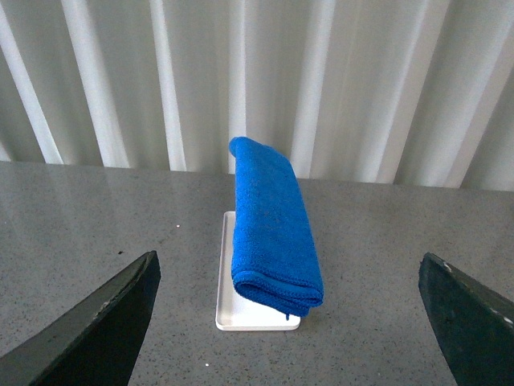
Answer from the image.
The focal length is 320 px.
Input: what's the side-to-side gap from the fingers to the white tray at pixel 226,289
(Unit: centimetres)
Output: Left: 5.0 cm.
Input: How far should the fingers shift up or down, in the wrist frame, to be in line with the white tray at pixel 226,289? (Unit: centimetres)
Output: Down: 26.5 cm.
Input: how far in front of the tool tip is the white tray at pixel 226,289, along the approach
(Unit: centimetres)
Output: Around 24.6 cm.
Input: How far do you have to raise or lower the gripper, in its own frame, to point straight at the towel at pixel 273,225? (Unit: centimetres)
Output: Down: 14.0 cm.
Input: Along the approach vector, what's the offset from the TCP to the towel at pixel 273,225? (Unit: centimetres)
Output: Around 22.3 cm.
